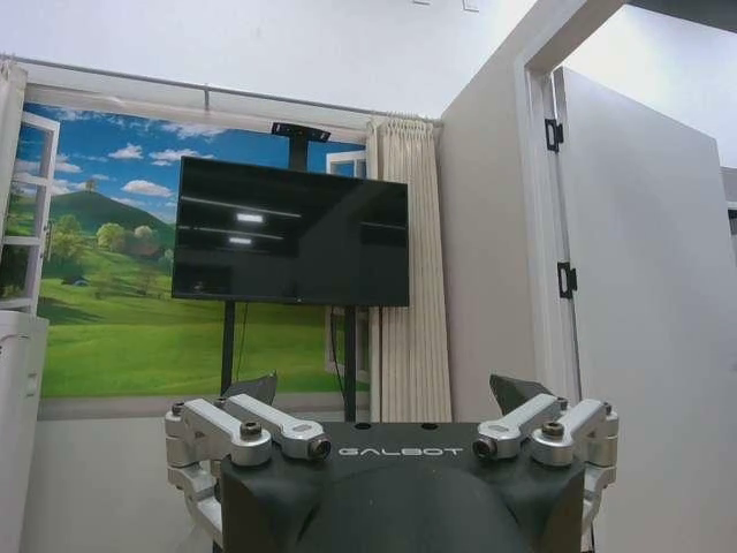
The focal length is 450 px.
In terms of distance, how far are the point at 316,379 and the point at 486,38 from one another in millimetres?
2185

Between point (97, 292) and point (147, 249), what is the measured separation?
10.27 inches

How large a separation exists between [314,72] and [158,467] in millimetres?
1957

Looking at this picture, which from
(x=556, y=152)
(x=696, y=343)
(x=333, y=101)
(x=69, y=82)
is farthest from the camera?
(x=333, y=101)

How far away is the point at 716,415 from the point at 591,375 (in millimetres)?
732

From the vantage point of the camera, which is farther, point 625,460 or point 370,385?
point 370,385

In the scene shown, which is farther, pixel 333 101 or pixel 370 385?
pixel 333 101

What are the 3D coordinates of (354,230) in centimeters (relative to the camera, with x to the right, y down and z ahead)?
(-3.7, -21.0, 192.4)

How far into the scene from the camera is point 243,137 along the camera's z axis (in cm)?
211.8

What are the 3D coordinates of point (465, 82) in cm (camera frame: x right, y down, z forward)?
(58.2, -111.9, 253.8)

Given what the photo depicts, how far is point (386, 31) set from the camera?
8.066 feet

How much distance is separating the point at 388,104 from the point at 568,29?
102.4 centimetres

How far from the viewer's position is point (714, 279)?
1923mm

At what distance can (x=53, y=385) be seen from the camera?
1.741m

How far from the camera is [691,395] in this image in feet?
5.600

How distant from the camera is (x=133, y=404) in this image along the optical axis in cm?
180.5

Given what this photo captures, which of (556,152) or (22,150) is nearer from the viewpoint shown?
(556,152)

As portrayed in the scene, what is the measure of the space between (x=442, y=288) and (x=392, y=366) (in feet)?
1.442

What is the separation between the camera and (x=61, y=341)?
1.773 m

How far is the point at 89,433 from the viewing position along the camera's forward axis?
1.747 meters

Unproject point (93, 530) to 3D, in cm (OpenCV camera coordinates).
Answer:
(-101.9, 94.8, 170.0)

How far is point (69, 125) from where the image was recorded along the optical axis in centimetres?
191.7

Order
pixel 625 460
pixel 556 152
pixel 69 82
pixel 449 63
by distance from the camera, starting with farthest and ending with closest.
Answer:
pixel 449 63, pixel 69 82, pixel 556 152, pixel 625 460
